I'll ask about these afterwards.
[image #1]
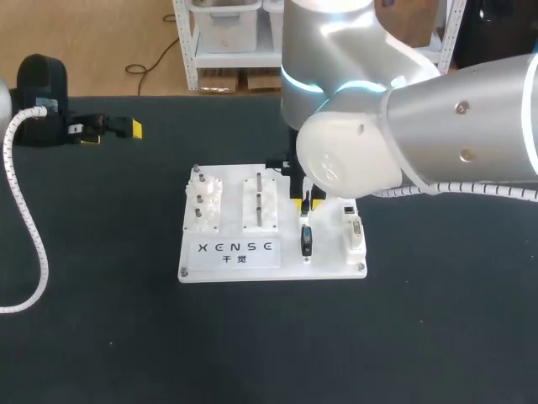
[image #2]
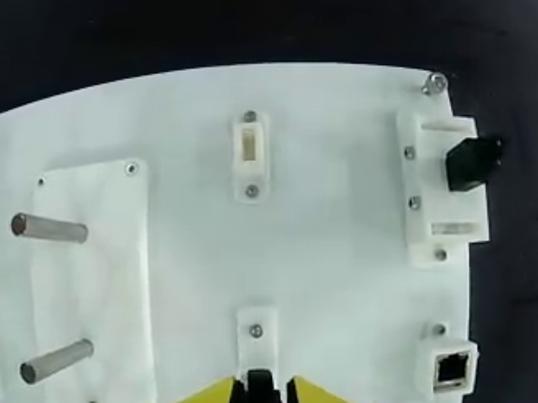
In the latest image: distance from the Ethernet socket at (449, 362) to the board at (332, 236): 7.0 centimetres
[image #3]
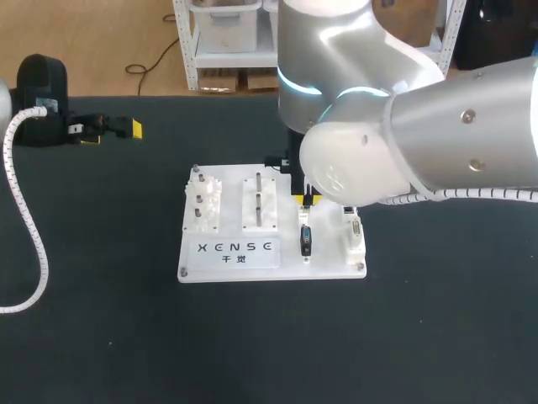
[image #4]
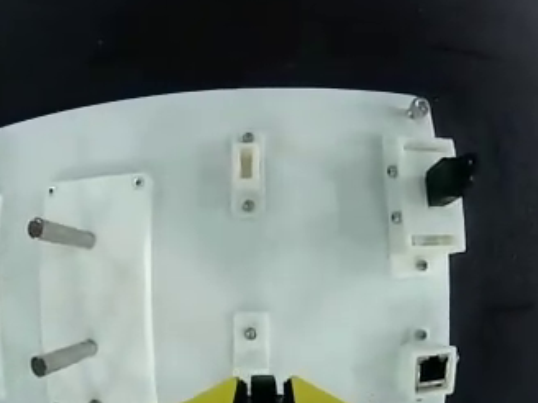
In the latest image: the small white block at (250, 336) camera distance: 14.1 centimetres
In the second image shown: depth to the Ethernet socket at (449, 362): 11.1 centimetres
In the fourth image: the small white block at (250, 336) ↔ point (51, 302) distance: 9.9 centimetres
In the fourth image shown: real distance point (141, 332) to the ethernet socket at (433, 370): 12.9 centimetres
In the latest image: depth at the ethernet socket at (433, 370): 12.2 centimetres
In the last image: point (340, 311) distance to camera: 14.4 centimetres
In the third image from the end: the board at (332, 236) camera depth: 13.7 centimetres
